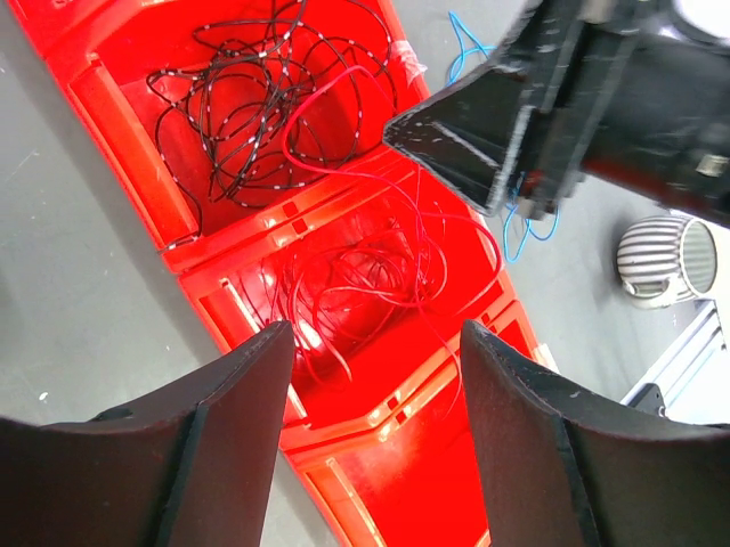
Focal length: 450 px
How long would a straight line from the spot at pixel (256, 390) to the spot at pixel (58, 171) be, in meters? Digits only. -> 0.211
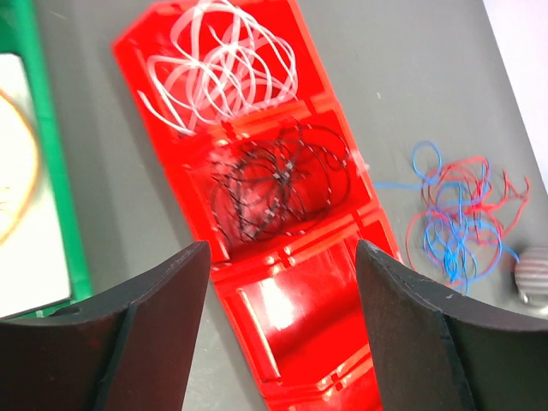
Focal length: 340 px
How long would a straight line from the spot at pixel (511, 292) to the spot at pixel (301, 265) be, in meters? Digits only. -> 0.377
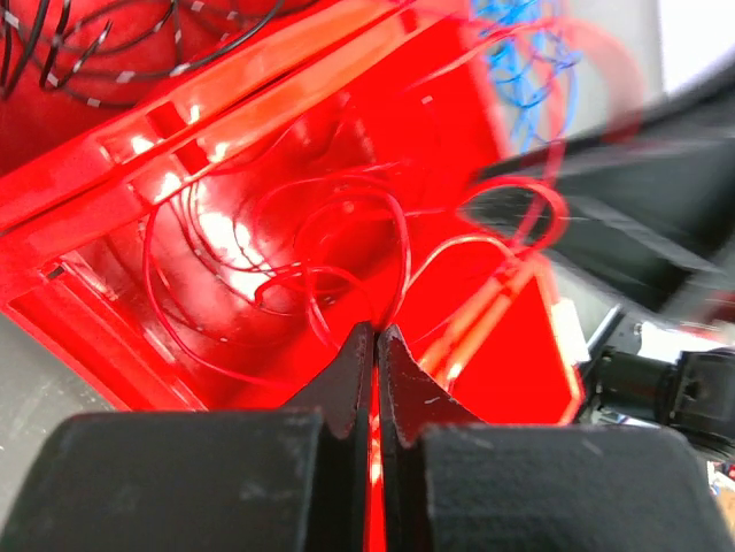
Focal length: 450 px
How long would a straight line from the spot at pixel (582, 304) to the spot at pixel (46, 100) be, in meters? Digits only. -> 0.437
